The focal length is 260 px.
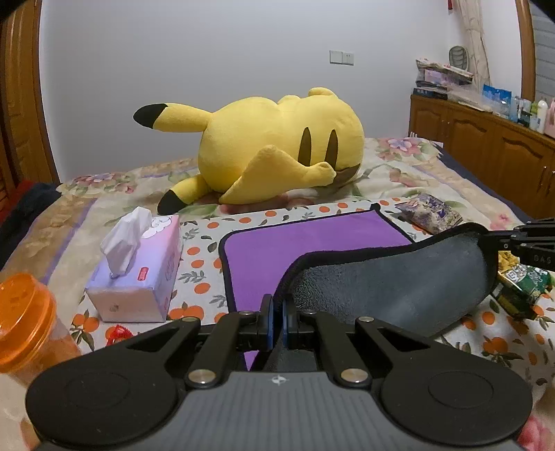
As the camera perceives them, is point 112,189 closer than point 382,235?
No

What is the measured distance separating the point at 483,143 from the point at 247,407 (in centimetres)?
160.9

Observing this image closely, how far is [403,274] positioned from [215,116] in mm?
463

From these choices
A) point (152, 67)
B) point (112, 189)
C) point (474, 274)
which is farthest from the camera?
point (152, 67)

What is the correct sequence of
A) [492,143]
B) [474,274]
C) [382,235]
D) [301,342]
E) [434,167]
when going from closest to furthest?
[301,342] → [474,274] → [382,235] → [434,167] → [492,143]

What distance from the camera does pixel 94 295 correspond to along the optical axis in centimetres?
22.5

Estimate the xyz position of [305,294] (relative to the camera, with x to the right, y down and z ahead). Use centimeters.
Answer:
(1.6, 3.4, 16.0)

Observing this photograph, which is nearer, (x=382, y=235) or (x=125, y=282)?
(x=125, y=282)

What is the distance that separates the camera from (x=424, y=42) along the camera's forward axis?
1.273 m

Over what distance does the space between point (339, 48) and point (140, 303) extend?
1.729 metres

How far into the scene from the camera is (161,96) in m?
1.217

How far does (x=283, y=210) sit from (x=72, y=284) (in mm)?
393

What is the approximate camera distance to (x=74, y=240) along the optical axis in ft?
1.326

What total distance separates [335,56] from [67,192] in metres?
1.594

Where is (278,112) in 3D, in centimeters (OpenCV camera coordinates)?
(-0.5, -27.8, 51.3)

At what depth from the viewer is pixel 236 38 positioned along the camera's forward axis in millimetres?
1133

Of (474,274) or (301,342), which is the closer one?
(301,342)

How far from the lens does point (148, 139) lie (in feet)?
4.381

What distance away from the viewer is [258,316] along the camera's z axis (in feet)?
0.356

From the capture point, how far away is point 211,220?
1.483ft

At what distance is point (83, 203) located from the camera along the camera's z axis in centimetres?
52.8

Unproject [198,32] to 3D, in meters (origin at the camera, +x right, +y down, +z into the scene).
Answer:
(-0.464, -1.184, 1.056)
